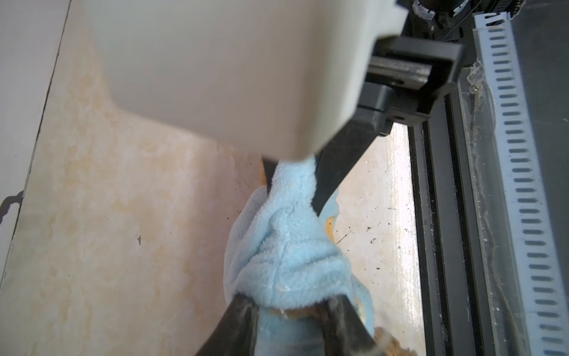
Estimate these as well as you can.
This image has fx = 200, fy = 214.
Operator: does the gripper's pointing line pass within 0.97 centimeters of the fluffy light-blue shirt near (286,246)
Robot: No
